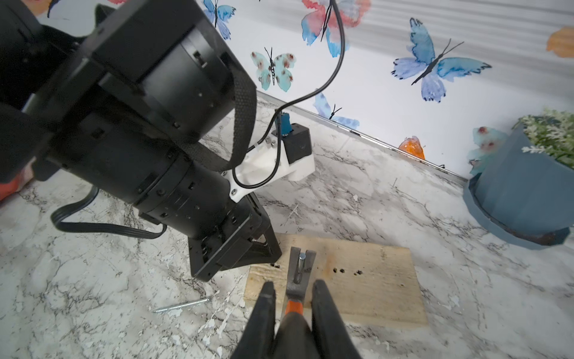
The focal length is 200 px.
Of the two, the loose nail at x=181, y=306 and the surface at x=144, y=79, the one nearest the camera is the surface at x=144, y=79.
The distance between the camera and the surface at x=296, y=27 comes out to 45.2 centimetres.
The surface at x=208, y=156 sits 14.4 centimetres from the camera.
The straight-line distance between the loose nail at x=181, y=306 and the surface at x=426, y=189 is 42.5 centimetres.
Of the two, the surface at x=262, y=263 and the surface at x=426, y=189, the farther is the surface at x=426, y=189.
